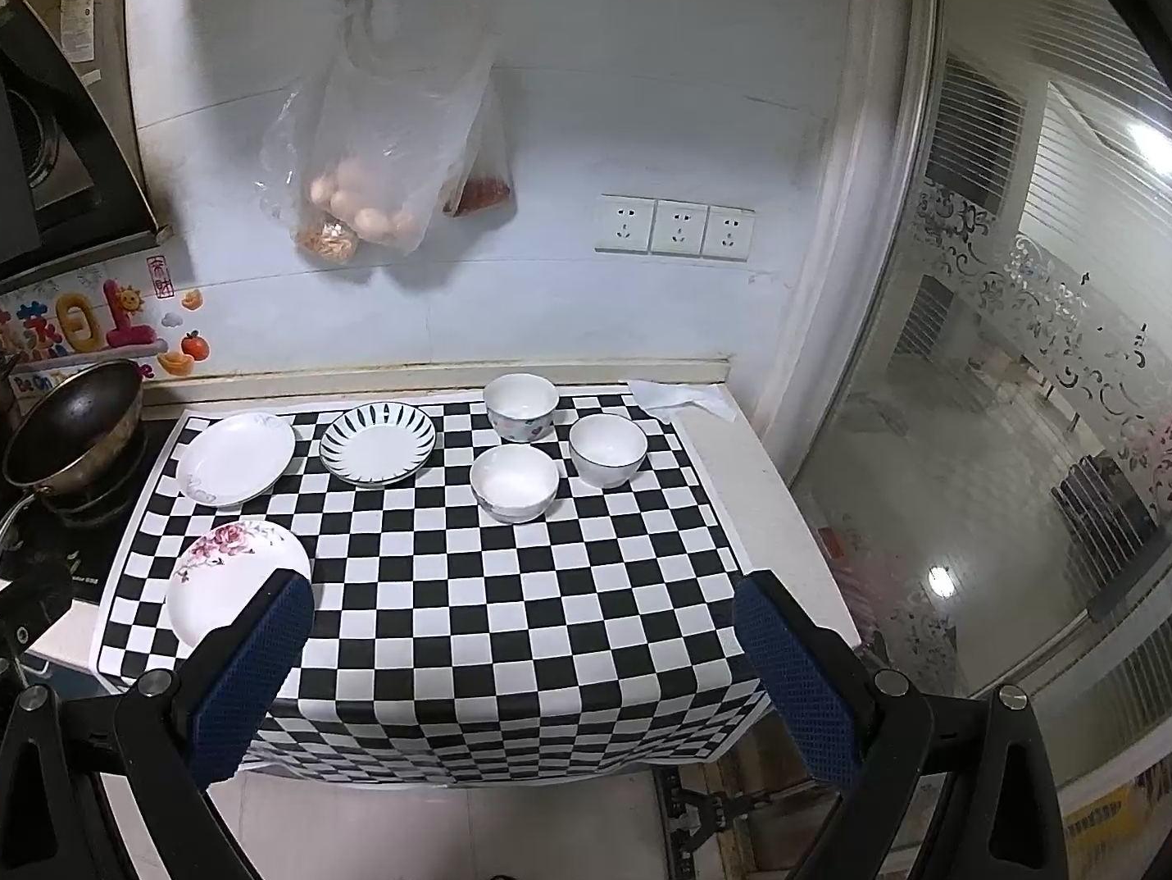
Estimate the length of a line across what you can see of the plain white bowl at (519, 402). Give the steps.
Actual span ≈ 10.1 cm
Opposite edges: (487, 408), (555, 408)
Span in pixels = 555 − 487 = 68 px
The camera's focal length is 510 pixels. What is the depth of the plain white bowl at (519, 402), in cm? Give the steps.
Distance from the camera = focal length × actual span ÷ span in pixels = 510 × 10.1 ÷ 68 = 75.8 cm
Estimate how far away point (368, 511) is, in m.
0.656
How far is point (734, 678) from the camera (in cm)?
47.7
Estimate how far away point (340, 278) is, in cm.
72.7
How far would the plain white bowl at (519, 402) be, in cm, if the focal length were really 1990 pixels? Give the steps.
Distance from the camera = focal length × actual span ÷ span in pixels = 1990 × 10.1 ÷ 68 = 295.6 cm
